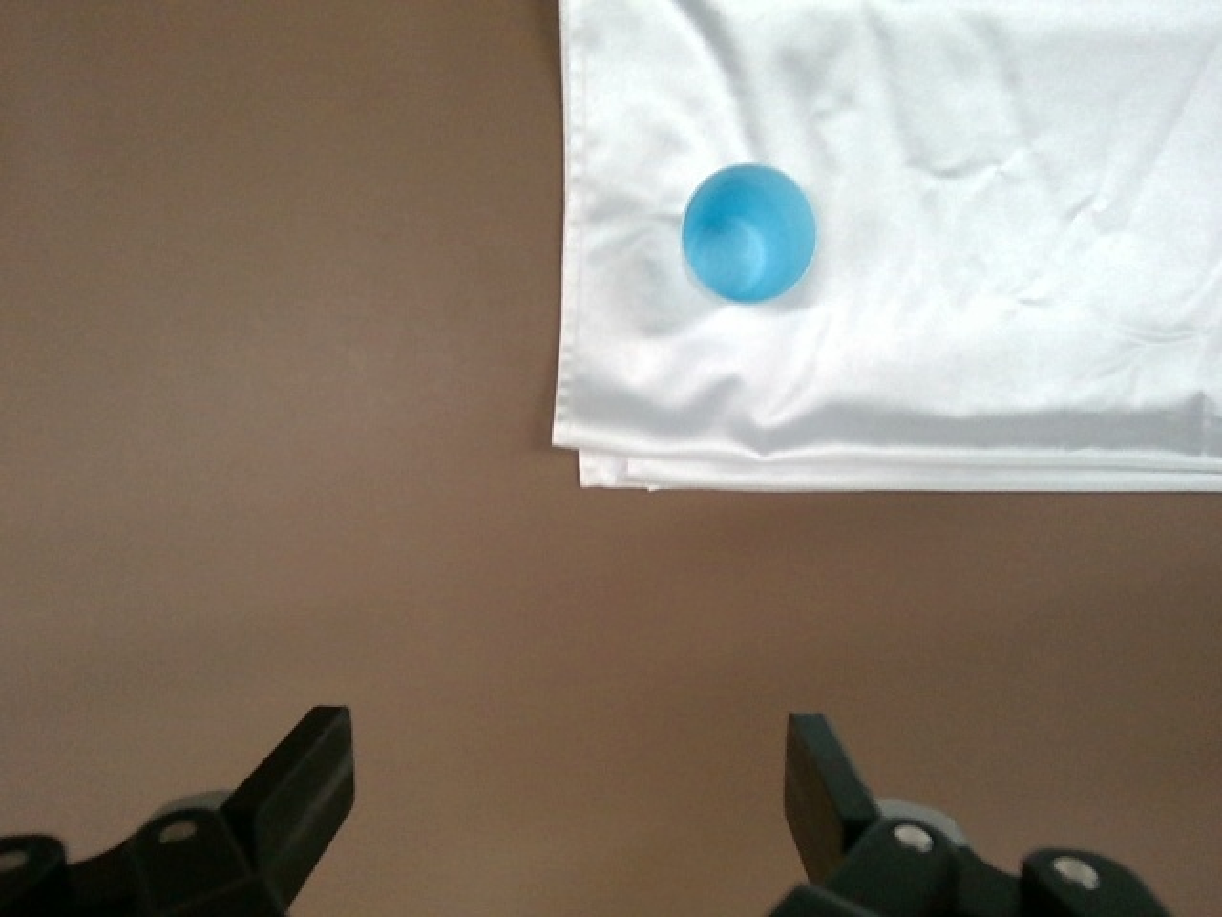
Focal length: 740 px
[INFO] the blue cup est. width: 81 mm
